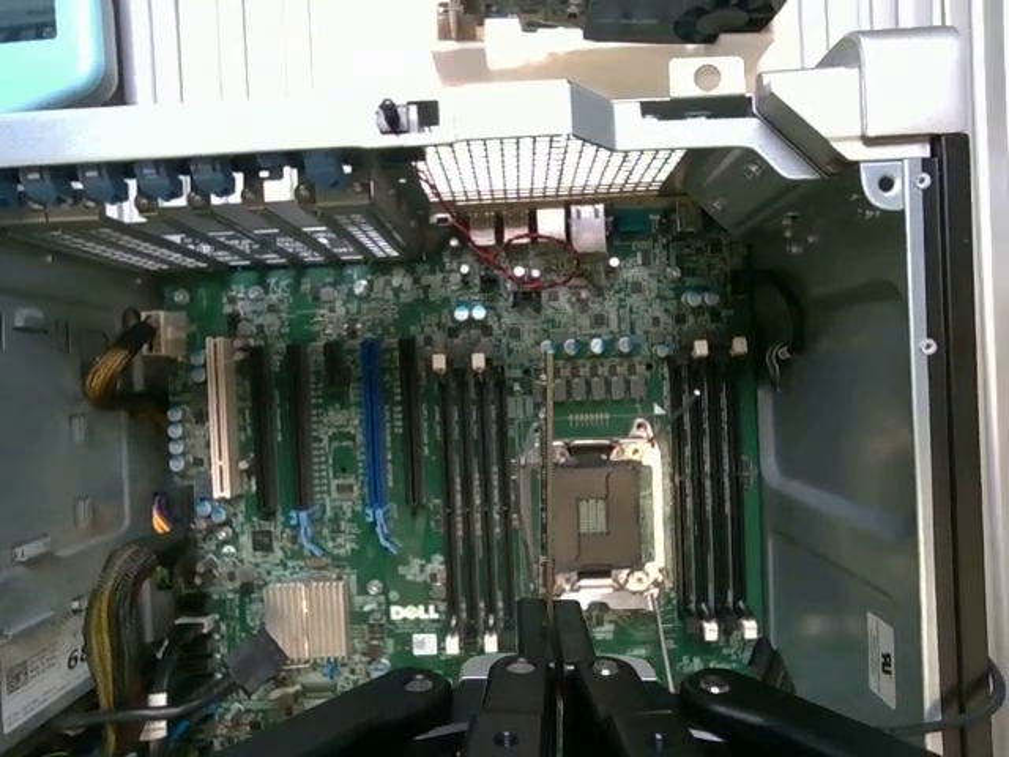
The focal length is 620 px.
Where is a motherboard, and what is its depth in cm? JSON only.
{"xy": [376, 418], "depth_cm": 33.3}
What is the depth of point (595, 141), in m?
0.20
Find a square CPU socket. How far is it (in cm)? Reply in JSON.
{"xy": [596, 500], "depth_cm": 33.8}
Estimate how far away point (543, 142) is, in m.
0.22
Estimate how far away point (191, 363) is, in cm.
33.9
